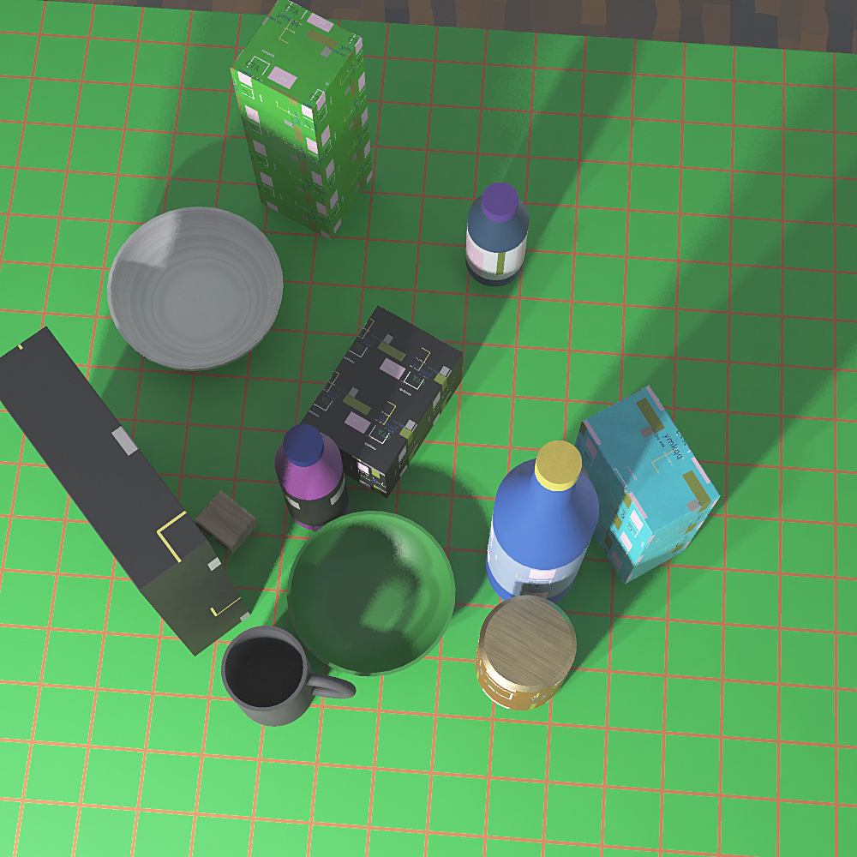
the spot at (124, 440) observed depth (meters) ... 1.08
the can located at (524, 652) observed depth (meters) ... 1.18
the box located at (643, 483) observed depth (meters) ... 1.16
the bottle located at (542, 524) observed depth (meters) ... 1.10
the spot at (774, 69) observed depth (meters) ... 1.46
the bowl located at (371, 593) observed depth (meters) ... 1.31
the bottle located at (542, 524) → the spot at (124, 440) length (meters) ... 0.29
